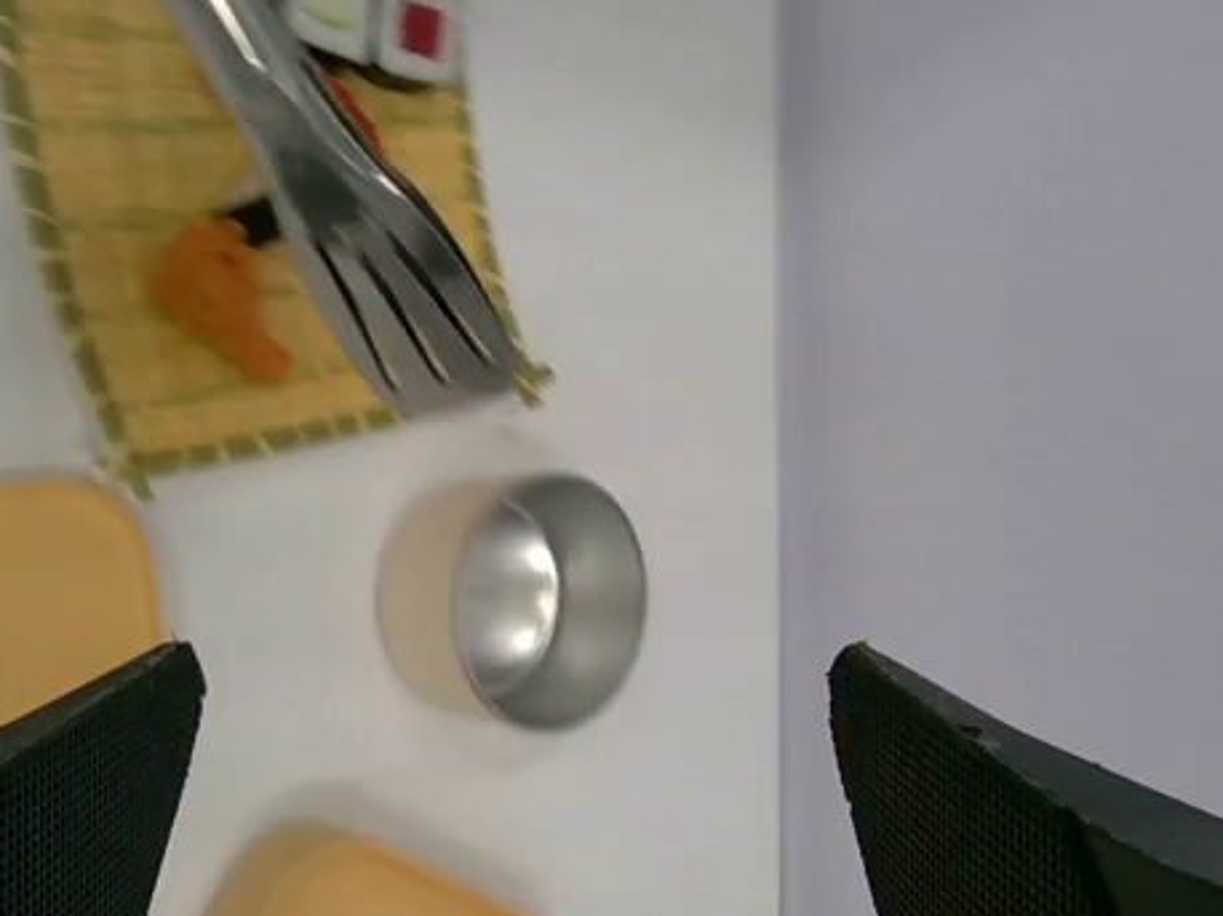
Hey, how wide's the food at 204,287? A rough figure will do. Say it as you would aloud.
thirty-three millimetres
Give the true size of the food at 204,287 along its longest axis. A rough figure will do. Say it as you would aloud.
fifty-six millimetres
